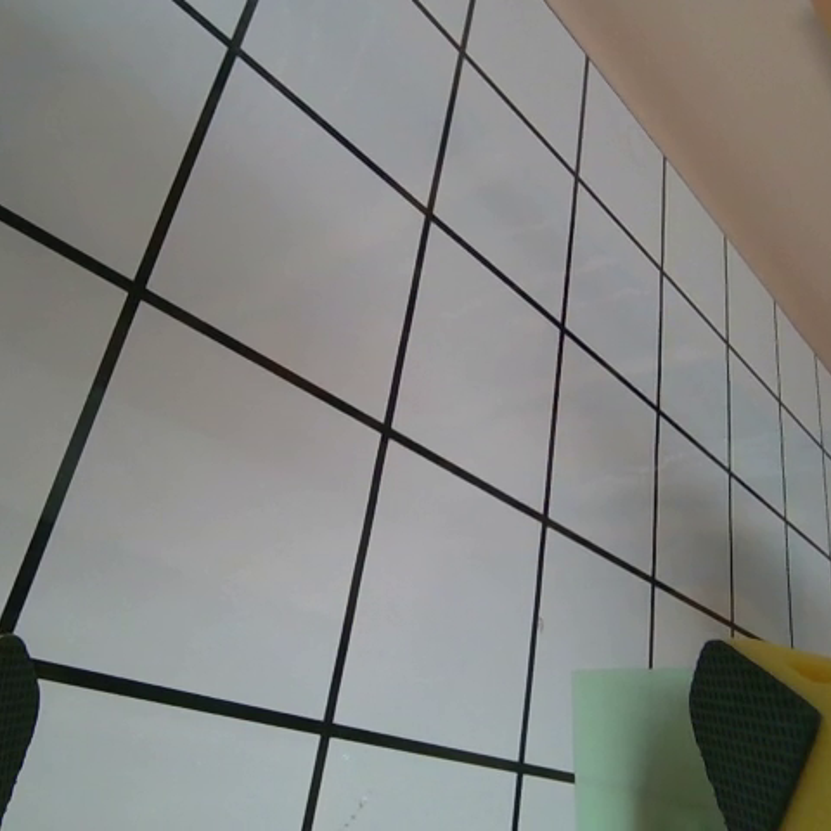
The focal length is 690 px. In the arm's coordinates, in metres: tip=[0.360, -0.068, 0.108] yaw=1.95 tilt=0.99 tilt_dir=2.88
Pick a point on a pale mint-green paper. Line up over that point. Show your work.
Pale mint-green paper: pixel (639, 762)
Going straight down, the gripper lands at: (81, 643)
Error right in the image: about 0.257 m
Error up in the image: about -0.059 m
Image right, in the arm's axes = (cos(yaw), sin(yaw)) = (cos(1.95), sin(1.95)) = (-0.370, 0.929)
Image up, in the arm's axes = (-sin(yaw), cos(yaw)) = (-0.929, -0.370)
Move = error right * image right + error up * image up = 0.257 * (-0.370, 0.929) + (-0.059) * (-0.929, -0.370) = (-0.040, 0.261) m
Target = tip + move = (0.360, -0.068) + (-0.040, 0.261) = (0.320, 0.193) m
Distance to move = sqrt((-0.040)^2 + 0.261^2) = 0.264 m
Lined up already (within 0.02 m)? 0.264 >= 0.02, so no
